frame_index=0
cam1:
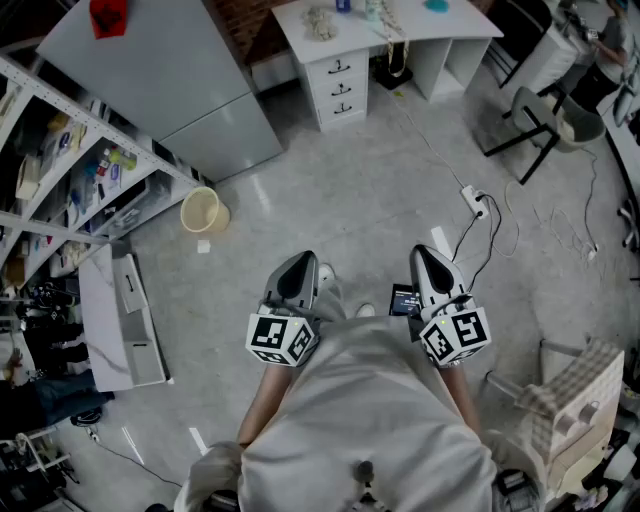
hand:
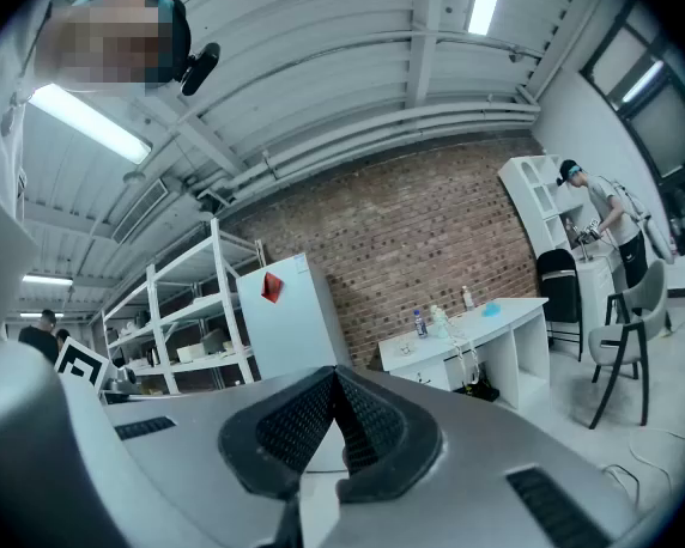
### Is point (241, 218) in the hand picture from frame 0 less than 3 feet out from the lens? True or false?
False.

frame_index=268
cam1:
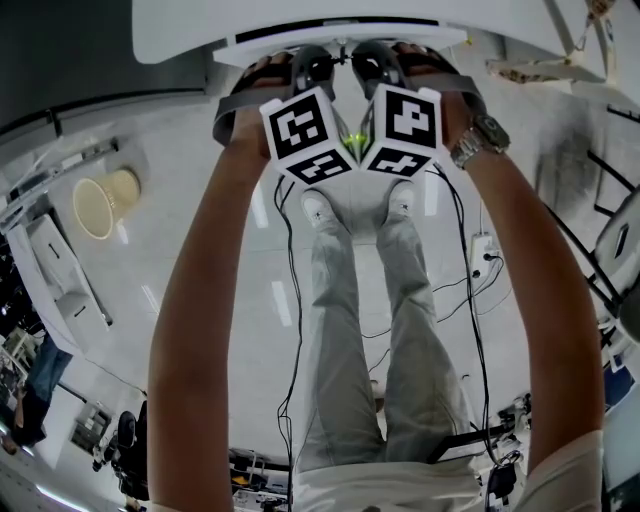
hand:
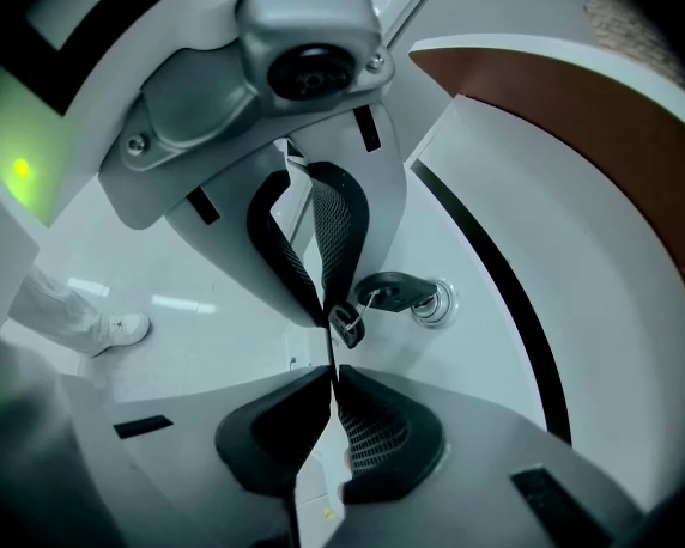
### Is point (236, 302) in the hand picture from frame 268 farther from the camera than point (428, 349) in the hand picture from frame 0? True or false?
False.

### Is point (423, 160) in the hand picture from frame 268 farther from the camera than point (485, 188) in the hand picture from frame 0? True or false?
False.

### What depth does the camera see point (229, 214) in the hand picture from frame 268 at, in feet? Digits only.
0.2

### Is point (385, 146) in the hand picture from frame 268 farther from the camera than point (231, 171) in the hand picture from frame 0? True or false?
False.

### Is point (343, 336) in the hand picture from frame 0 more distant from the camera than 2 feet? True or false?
True.

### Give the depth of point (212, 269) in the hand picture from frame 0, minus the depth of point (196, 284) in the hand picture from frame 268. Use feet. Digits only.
3.4

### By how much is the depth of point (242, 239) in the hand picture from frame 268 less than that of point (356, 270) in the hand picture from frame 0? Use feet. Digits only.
5.0

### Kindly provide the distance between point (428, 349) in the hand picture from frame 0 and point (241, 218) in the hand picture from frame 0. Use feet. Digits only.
7.1

